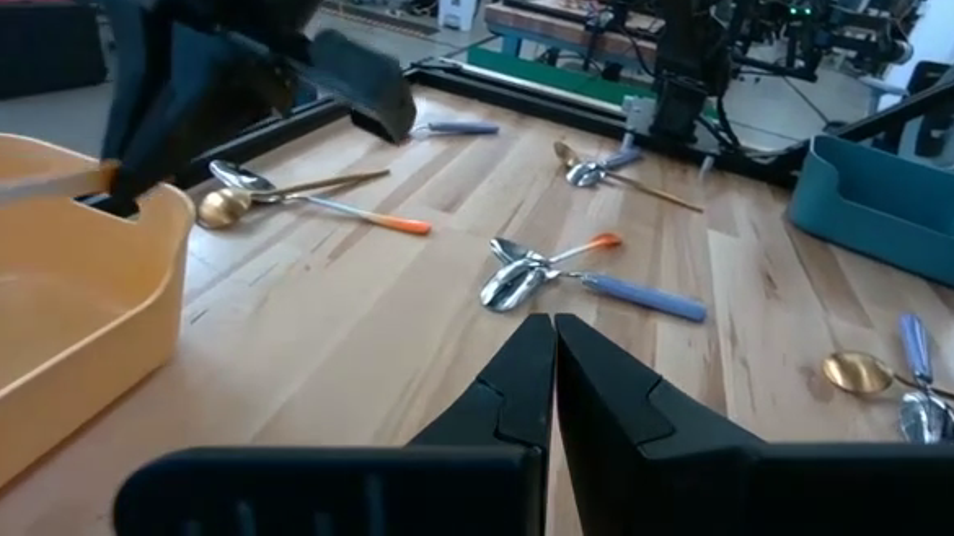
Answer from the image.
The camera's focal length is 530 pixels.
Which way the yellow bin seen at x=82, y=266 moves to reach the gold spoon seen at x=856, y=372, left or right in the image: right.
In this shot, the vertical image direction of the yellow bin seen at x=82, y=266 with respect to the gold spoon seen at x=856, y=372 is up.
